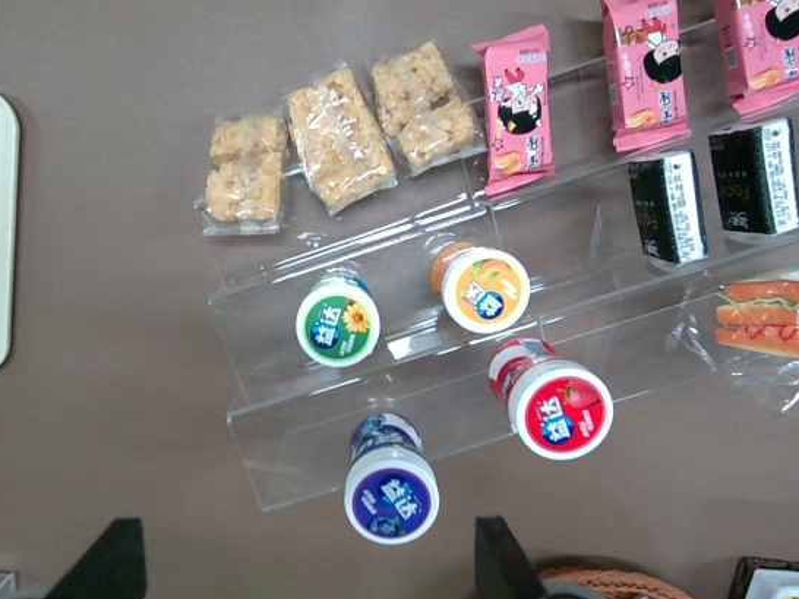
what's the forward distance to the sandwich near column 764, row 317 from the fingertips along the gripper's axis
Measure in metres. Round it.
Roughly 0.20 m.

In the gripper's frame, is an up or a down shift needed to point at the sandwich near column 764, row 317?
Up.

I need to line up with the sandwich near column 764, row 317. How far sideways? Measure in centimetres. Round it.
Right: 27 cm.

